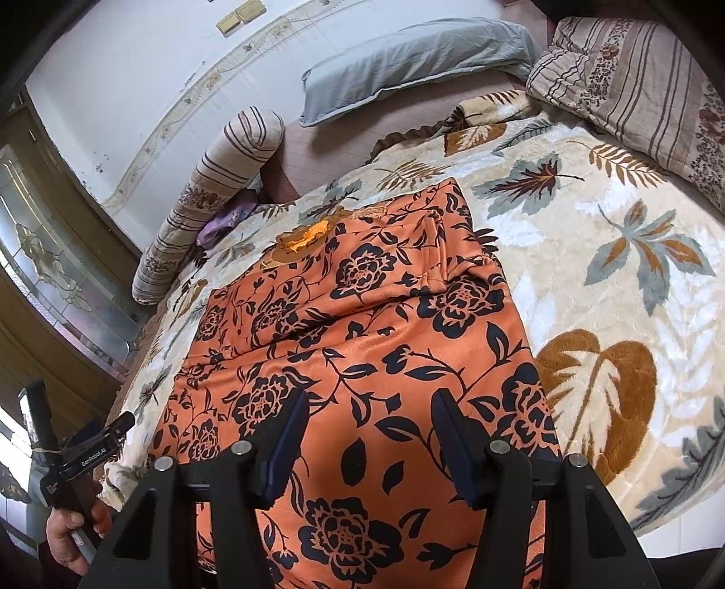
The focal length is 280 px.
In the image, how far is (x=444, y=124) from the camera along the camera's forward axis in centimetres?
47.3

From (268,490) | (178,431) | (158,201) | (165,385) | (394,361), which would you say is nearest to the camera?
(268,490)

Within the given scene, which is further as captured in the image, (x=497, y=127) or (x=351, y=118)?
(x=351, y=118)

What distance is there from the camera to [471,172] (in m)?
0.355

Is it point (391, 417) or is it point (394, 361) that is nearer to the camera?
point (391, 417)

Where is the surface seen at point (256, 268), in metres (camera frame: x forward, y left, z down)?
(0.493, 0.210, -0.096)

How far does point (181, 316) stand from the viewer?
0.590 meters

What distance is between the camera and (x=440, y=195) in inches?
13.03

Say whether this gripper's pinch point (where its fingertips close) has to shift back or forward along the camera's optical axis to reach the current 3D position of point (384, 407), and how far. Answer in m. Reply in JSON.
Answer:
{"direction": "forward", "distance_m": 0.061}

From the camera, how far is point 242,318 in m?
0.363

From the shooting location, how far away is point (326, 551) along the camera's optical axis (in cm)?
14.4

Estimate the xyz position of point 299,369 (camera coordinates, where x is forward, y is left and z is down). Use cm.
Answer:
(24.0, 6.0, 4.4)

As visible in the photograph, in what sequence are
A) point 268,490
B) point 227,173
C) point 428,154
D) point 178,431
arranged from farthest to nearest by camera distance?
point 227,173, point 428,154, point 178,431, point 268,490

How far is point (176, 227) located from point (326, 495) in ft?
2.449

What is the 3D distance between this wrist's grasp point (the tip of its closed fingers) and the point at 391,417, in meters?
0.063

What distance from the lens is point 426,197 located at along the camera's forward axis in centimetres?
35.0

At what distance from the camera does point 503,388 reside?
161 mm

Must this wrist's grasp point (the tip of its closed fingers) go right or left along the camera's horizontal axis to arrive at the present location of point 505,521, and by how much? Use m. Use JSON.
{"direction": "right", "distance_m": 0.031}

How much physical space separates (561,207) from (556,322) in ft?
0.532

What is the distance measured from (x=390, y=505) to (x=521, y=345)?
136mm

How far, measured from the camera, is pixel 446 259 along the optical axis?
25.7 centimetres

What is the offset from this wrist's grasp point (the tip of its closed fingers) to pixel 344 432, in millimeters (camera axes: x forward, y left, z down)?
(63, 18, 47)

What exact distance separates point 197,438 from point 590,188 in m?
0.564

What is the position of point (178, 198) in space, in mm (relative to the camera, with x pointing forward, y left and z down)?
(543, 485, -310)

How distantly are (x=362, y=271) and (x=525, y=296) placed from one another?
0.166m

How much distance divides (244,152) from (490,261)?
57.7 centimetres

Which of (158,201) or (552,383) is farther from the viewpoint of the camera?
(158,201)
